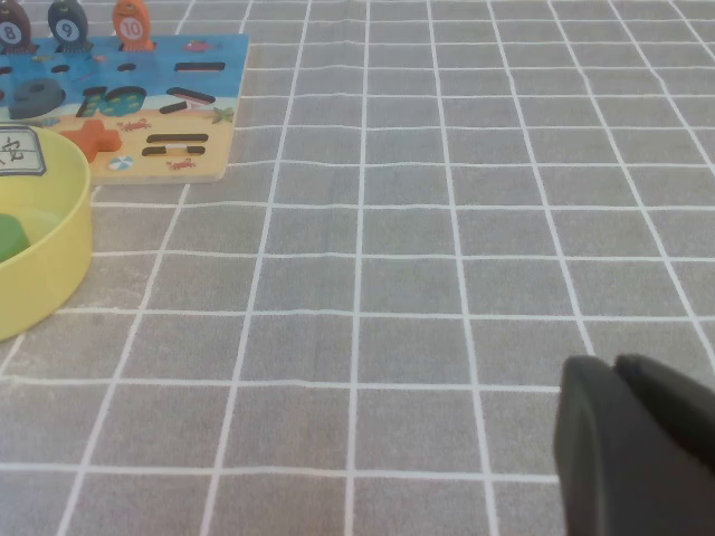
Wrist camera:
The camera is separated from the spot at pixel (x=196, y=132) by 0.394 meters.
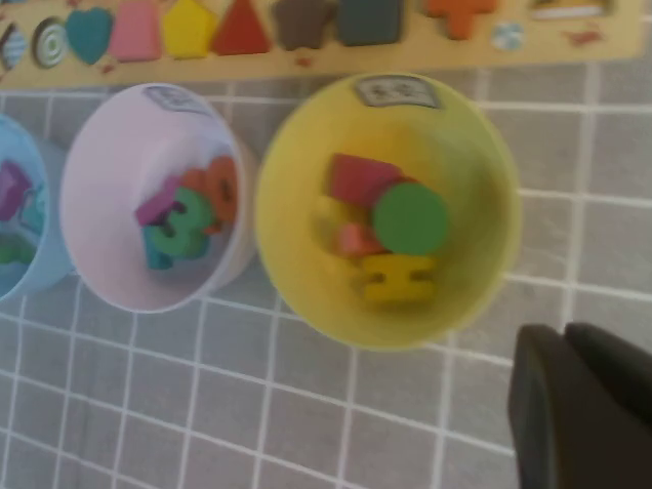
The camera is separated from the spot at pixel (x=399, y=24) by 0.316 meters.
